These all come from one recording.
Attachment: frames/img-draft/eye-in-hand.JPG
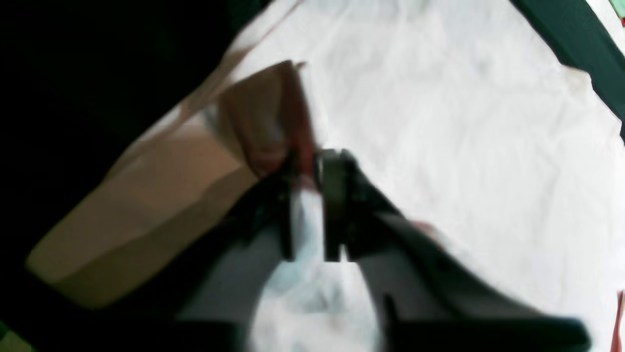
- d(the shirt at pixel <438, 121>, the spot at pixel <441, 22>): 10.0 centimeters
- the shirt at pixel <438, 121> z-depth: 19.0 centimeters
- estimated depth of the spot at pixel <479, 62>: 23.0 centimeters
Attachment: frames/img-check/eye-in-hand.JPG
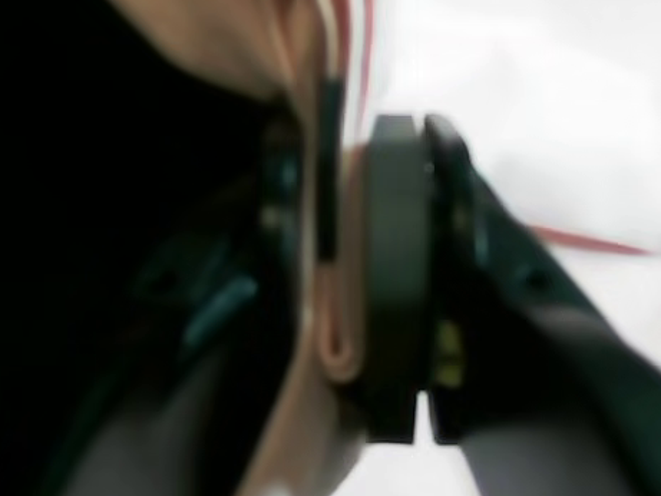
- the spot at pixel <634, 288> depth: 16.3 centimeters
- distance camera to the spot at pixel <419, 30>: 15.9 centimeters
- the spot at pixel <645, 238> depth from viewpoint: 16.2 centimeters
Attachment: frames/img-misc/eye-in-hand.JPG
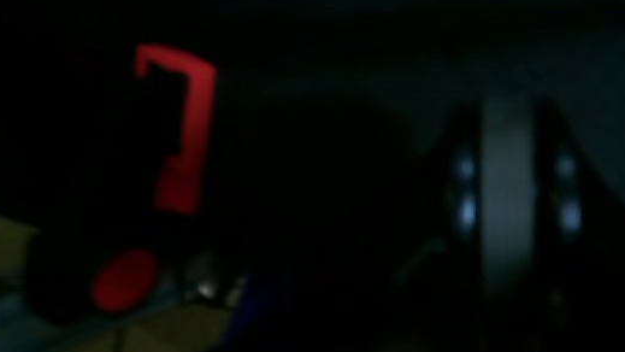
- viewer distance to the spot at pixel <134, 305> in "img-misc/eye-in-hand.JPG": 24.6 centimeters
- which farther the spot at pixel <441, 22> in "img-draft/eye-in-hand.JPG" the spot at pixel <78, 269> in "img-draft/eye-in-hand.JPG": the spot at pixel <441, 22> in "img-draft/eye-in-hand.JPG"
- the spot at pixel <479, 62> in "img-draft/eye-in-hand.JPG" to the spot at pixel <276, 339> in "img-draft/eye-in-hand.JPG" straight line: 26.1 centimeters
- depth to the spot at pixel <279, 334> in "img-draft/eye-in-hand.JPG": 12.5 centimeters
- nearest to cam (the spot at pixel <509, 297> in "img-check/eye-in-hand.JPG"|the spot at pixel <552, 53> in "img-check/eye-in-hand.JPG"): the spot at pixel <509, 297> in "img-check/eye-in-hand.JPG"
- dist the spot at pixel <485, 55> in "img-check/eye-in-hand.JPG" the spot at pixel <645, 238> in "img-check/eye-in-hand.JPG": 5.1 centimeters
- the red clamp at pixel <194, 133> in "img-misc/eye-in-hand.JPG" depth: 24.1 centimeters
